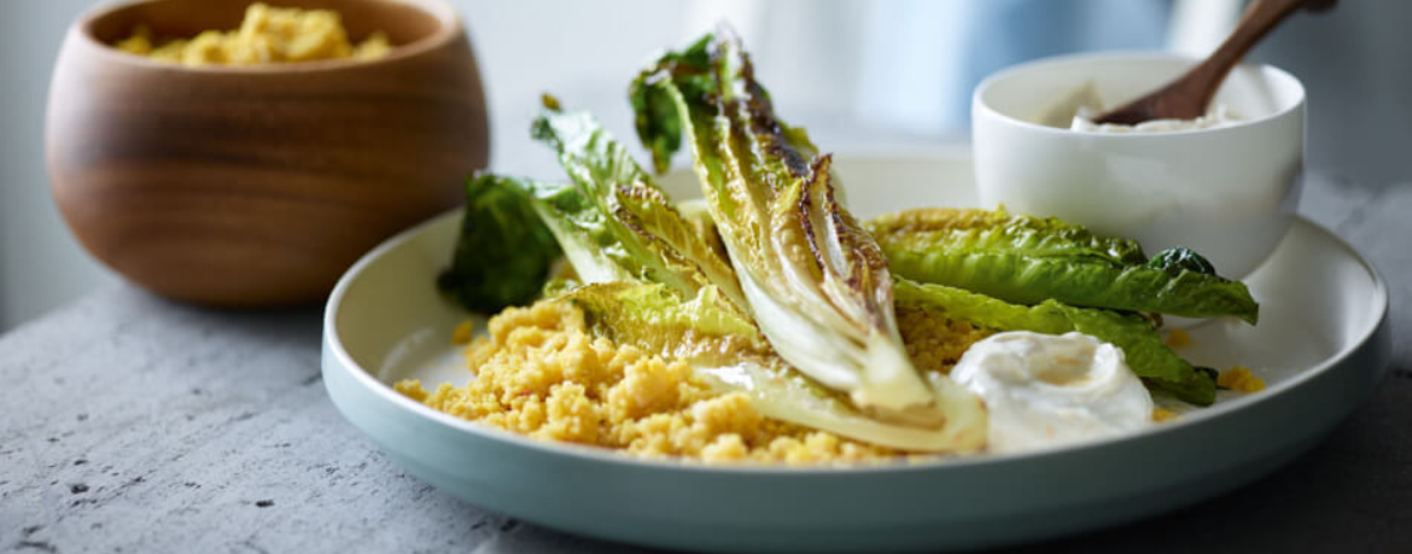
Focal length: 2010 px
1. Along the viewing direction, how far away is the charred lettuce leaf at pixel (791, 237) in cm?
56.1 centimetres
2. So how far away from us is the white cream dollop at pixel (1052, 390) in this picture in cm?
50.5 centimetres
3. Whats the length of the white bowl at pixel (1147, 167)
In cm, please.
9.7 centimetres
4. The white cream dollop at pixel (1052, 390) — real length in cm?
5.1 centimetres
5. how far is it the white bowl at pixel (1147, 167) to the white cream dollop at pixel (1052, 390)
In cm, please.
10.3 centimetres
